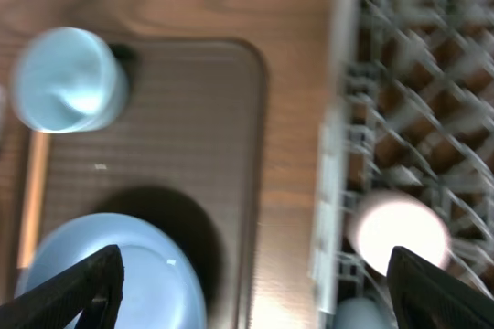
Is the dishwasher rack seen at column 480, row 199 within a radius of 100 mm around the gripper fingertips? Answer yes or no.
no
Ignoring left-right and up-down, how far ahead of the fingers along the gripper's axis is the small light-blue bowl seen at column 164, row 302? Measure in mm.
162 mm
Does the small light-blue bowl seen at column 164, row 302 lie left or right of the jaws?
left
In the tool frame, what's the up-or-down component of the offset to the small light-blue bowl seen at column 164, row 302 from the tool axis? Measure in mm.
down by 208 mm
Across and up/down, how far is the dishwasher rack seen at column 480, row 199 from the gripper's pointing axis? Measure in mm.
right by 210 mm; down by 78 mm
